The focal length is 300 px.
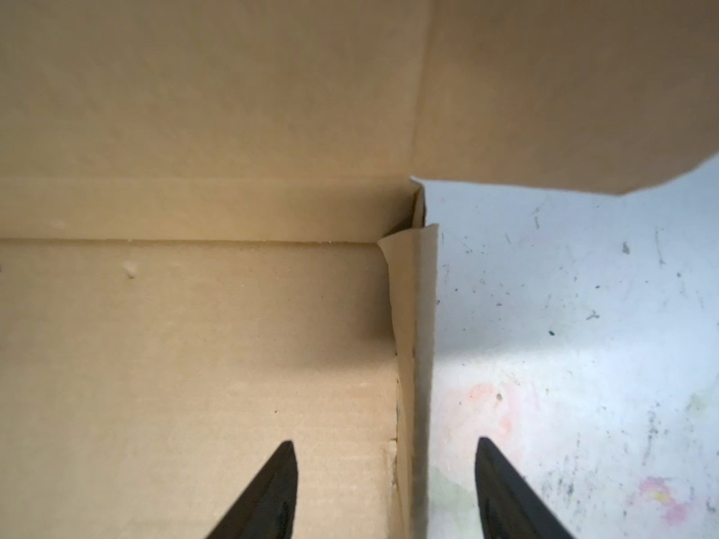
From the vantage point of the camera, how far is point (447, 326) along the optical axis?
13.8 centimetres

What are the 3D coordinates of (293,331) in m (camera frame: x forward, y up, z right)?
(0.142, -0.027, -0.030)

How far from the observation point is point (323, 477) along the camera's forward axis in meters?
0.142

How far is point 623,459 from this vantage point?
5.23 inches

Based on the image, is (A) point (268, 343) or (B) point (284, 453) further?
(A) point (268, 343)

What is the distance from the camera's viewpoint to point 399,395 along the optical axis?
0.135m

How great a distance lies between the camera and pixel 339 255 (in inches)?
5.55

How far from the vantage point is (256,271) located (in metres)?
0.144

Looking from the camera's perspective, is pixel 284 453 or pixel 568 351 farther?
pixel 568 351

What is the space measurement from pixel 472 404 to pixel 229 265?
12.8 cm

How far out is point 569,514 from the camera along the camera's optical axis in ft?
0.442

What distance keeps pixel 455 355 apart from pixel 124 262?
15.8 centimetres

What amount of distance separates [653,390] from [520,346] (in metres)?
0.067

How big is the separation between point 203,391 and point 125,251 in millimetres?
70

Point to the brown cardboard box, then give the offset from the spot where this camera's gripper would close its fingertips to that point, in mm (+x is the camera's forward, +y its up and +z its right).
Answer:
(177, 349), offset (54, 19, -90)

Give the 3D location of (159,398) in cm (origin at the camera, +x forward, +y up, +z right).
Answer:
(14.7, -5.7, -9.3)

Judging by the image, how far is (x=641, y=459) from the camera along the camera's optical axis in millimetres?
132
